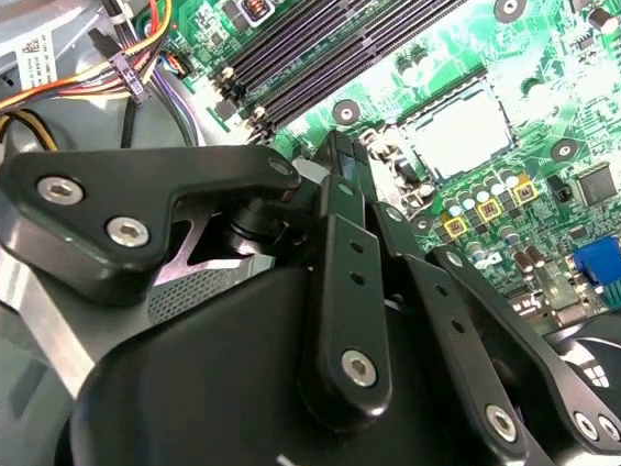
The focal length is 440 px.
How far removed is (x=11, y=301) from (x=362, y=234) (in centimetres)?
7.4

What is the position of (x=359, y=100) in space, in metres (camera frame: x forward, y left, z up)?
(0.192, -0.022, 0.058)

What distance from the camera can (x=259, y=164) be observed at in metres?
0.117

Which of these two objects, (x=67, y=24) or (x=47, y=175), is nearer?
(x=47, y=175)

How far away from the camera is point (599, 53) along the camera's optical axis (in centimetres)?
18.1

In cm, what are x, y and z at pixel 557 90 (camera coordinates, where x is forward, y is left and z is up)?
(19.0, -10.8, 6.2)

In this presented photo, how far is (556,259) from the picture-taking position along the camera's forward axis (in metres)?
0.247

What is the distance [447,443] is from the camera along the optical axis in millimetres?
73

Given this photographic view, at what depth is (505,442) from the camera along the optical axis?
0.227 ft

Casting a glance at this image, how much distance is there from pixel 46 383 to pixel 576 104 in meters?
0.264

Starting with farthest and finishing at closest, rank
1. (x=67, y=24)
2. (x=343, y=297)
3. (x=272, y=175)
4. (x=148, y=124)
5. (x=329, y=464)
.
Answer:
(x=148, y=124)
(x=67, y=24)
(x=272, y=175)
(x=343, y=297)
(x=329, y=464)

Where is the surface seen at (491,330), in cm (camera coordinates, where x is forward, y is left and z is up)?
(11.3, -4.7, -2.5)

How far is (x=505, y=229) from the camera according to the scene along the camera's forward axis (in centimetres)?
23.3

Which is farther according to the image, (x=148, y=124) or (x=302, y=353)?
(x=148, y=124)

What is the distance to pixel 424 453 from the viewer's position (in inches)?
2.71

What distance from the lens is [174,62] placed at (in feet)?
0.555

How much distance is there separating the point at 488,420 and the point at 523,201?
0.555ft

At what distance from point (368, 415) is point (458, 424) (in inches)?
0.76

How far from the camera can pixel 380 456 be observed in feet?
0.212

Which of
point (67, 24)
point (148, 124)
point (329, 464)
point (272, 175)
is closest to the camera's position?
point (329, 464)

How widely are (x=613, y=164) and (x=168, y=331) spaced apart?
0.229 metres

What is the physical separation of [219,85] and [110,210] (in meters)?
0.112
